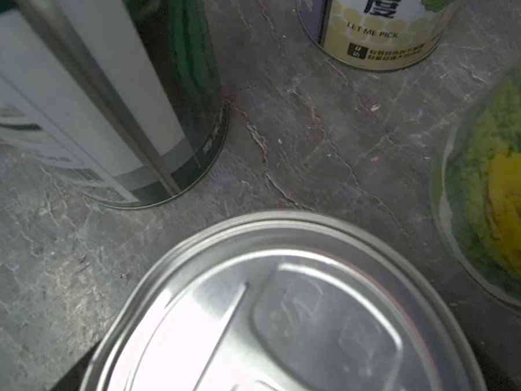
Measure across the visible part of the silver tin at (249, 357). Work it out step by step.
Physical span: about 7.7 cm
Edges: (94, 357), (473, 357)
Span in pixels = 473 - 94 = 379 px
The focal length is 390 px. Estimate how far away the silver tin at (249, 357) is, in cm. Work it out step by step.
Depth = focal length * physical span / span in pixels = 390 * 7.7 / 379 = 7.9 cm
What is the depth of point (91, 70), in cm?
8.0
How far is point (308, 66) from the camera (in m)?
0.182
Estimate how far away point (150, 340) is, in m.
0.080
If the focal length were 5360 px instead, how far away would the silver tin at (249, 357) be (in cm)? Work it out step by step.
Depth = focal length * physical span / span in pixels = 5360 * 7.7 / 379 = 108.9 cm
